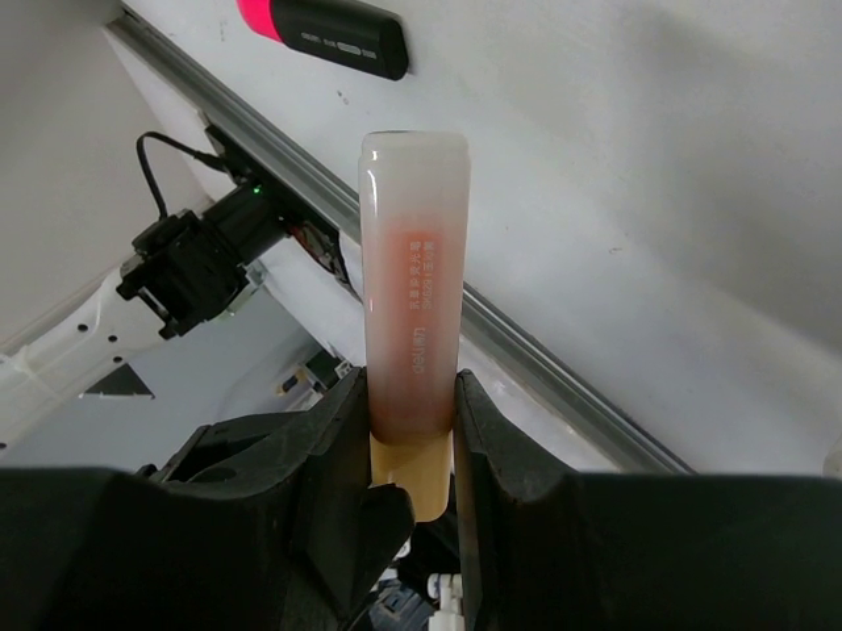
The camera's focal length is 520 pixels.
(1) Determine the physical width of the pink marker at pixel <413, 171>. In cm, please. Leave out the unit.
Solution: 2.3
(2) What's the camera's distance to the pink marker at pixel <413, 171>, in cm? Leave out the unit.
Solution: 10.6
